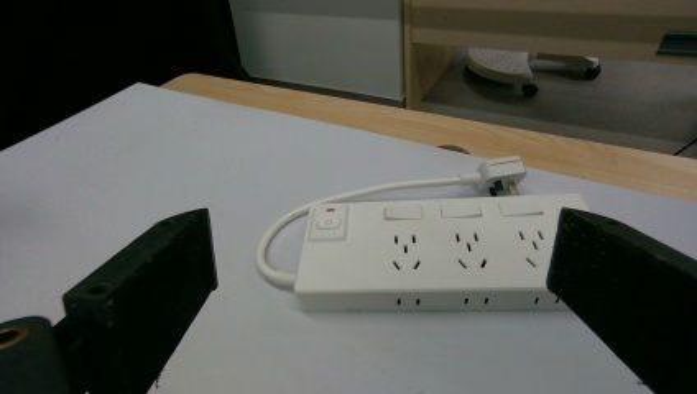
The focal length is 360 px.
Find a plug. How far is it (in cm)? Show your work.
Position in the image: (502, 171)
Endpoints: (481, 178), (525, 174)
Apparent span = √((525 − 481)² + (178 − 174)²) = 44 px
Real span ≈ 3.7 cm
Depth = focal length × real span ÷ apparent span = 360 × 3.7 ÷ 44 = 30.3 cm
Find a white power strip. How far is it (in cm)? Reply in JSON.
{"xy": [431, 255], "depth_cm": 24.8}
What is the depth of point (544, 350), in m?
0.214
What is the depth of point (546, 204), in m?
0.269
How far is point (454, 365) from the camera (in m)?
0.214
